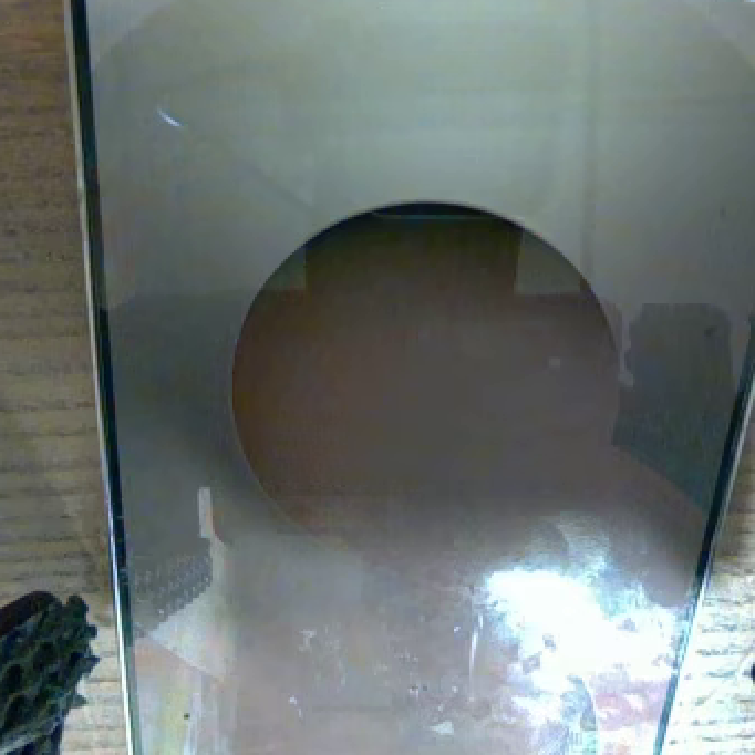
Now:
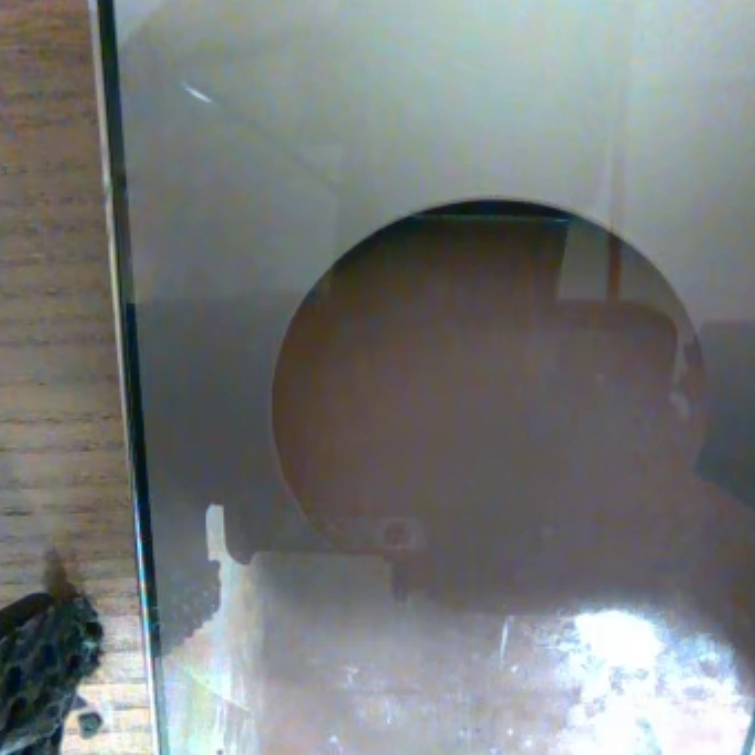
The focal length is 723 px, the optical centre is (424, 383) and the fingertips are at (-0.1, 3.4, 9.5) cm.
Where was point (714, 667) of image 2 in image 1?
[636, 623]
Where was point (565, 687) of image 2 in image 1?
[503, 645]
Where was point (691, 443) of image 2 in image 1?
[608, 419]
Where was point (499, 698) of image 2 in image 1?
[444, 657]
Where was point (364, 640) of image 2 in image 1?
[320, 607]
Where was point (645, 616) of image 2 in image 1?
[573, 577]
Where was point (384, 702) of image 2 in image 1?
[338, 664]
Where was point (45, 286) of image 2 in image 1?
[22, 283]
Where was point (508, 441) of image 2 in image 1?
[446, 420]
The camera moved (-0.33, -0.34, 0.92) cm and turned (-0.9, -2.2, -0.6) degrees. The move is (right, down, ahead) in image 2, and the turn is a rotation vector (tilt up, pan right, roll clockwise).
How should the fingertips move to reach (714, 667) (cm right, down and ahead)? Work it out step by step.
Same point in image 1: (636, 623)
Lens distortion: small
Without the rotation = (636, 623) rotated by (0.9, 2.2, 0.6) degrees = (663, 616)
Shift in x = 663 − 714 = -51 px
Pixels from centre = 663 − 424 = 239 px
Depth = (focal length × move right − pixels from centre × move ahead) / shift = (723 × (-0.33) − 239 × 0.92) / (-51) = (-238.59 − 219.88) / (-51) = -458.47 / (-51) = 9.0 cm
Right of the camera = (x − centre x) × depth / focal length = (714 − 424) × 9.0 / 723 = 3.6 cm
Down from the camera = (y − centre y) × depth / focal length = (667 − 383) × 9.0 / 723 = 3.5 cm
Offset = (right, down, depth) − fingertips = (3.6, 3.5, 9.0) − (-0.1, 3.4, 9.5) = (3.7, 0.1, -0.5) cm
If I closed now, would that point be between the fingertips? maybe
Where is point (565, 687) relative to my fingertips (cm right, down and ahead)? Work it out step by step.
Same point in image 1: (503, 645)
Lens distortion: small
Without the rotation = (503, 645) rotated by (0.9, 2.2, 0.6) degrees = (528, 634)
Shift in y = 634 − 687 = -53 px
Pixels from centre = 634 − 383 = 251 px
Depth = (focal length × move down − pixels from centre × move ahead) / shift = (723 × (-0.34) − 251 × 0.92) / (-53) = (-245.82 − 230.92) / (-53) = -476.74 / (-53) = 9.0 cm
Right of the camera = (x − centre x) × depth / focal length = (565 − 424) × 9.0 / 723 = 1.8 cm
Down from the camera = (y − centre y) × depth / focal length = (687 − 383) × 9.0 / 723 = 3.8 cm
Offset = (right, down, depth) − fingertips = (1.8, 3.8, 9.0) − (-0.1, 3.4, 9.5) = (1.9, 0.4, -0.5) cm
If I closed now, would that point be between the fingertips? yes
